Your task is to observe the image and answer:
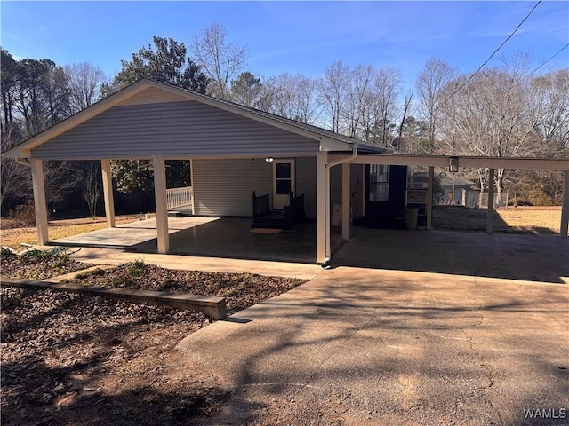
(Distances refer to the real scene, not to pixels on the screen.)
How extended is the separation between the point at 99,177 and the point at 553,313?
87.9 ft

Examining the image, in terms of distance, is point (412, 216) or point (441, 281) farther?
point (412, 216)

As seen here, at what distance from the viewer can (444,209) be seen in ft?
60.8

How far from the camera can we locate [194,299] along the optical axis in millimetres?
5020

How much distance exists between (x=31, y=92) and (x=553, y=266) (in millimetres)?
37095

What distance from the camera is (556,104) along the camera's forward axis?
2628cm

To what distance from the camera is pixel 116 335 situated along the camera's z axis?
437 cm

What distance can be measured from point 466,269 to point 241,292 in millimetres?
4848

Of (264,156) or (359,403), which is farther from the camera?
(264,156)

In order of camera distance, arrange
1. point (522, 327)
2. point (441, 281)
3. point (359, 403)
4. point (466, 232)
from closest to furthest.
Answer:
point (359, 403) < point (522, 327) < point (441, 281) < point (466, 232)

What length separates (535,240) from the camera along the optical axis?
1133 centimetres

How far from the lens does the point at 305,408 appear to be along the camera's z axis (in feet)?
9.56

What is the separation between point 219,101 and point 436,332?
21.3 feet

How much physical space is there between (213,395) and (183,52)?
32.7 m

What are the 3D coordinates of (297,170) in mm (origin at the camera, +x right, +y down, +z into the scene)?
(478, -1565, 14203)

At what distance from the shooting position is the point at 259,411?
2.89 m

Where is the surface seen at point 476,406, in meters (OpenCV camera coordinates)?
(1.44, 1.46, 2.88)

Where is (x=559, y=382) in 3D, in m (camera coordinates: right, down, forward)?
(2.33, 1.43, 3.24)

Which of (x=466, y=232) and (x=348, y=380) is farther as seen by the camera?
(x=466, y=232)

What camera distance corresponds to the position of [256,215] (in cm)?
1348

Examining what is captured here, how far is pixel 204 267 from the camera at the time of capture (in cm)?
805

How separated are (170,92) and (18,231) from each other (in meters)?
9.96

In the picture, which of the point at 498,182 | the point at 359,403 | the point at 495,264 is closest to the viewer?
the point at 359,403
